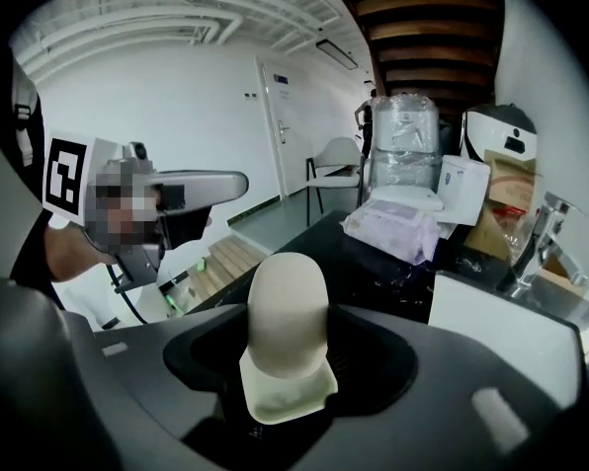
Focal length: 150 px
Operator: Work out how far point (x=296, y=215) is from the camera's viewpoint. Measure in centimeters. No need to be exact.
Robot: It's 183 centimeters away.
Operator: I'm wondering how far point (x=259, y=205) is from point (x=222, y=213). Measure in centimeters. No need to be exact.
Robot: The distance is about 55 centimeters.
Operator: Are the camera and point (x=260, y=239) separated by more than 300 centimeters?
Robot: no
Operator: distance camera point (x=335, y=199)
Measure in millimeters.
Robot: Its depth is about 2079 millimeters.
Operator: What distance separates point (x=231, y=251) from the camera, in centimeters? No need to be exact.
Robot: Around 156 centimeters.
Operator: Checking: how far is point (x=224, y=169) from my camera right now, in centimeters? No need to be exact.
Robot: Close to 156 centimeters.
